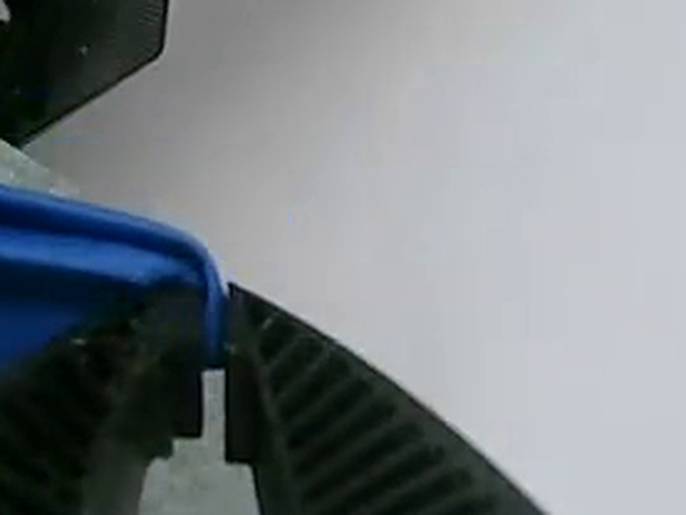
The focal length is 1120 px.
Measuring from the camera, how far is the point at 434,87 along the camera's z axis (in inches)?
28.74

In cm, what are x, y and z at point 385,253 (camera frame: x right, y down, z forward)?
(2.6, -0.2, 69.4)

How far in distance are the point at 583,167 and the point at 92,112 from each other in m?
0.48

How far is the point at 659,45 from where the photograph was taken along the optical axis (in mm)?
637

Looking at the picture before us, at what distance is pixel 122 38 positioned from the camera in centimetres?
98.8

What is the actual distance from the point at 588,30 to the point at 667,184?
124 millimetres

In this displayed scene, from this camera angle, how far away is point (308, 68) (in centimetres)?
81.3

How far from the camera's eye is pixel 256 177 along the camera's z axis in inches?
31.16

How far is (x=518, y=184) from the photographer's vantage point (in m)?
0.66

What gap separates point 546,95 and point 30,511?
0.61 m

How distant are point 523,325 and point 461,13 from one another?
0.23 meters

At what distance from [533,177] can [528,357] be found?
109 mm

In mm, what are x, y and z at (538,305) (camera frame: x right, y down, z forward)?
(105, 25, 619)

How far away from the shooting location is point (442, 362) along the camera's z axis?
0.64 meters

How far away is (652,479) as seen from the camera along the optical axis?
1.789 ft

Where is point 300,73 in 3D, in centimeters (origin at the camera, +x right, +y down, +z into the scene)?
(-3.0, -13.5, 81.5)

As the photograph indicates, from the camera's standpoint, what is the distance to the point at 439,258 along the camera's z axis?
0.67 m

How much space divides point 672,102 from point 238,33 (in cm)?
38.2
